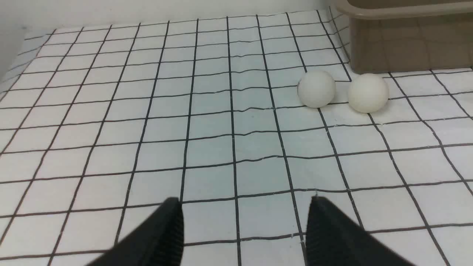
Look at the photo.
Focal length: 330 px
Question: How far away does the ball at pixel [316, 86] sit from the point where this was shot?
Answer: 34.1 cm

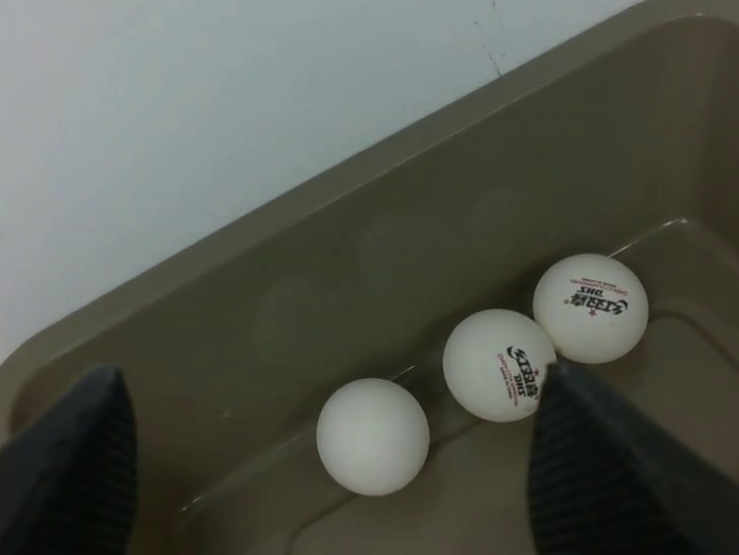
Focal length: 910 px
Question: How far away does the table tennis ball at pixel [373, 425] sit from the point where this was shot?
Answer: 30.2 cm

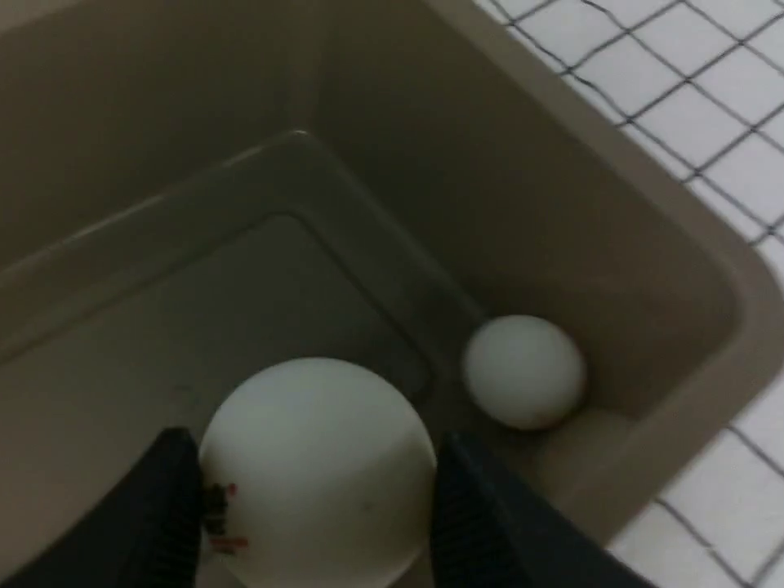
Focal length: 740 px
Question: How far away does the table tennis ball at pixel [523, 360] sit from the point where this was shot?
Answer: 24.9 cm

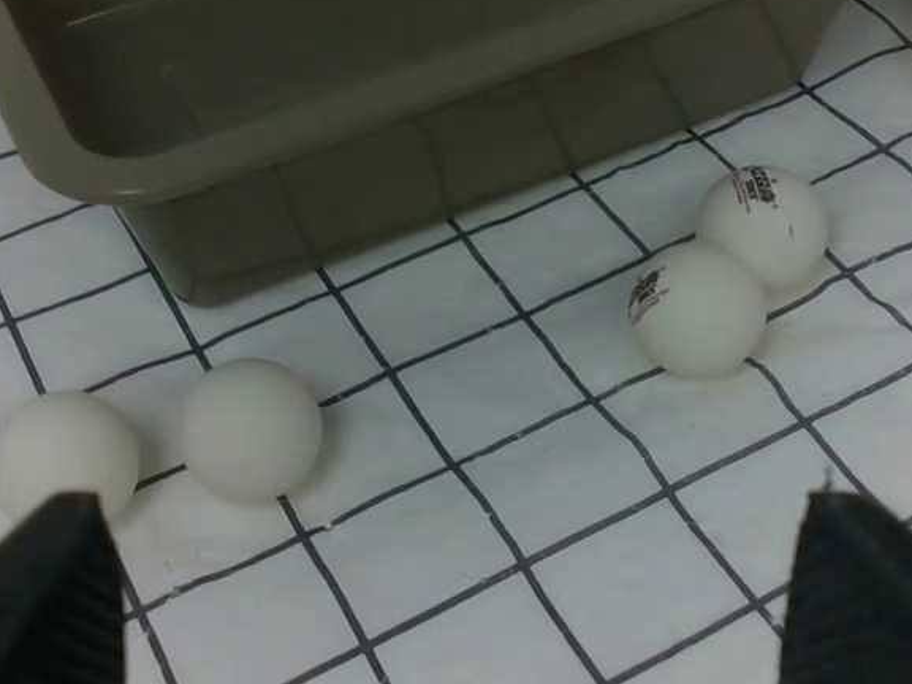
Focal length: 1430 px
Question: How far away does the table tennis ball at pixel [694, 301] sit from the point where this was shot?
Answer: 40.6 cm

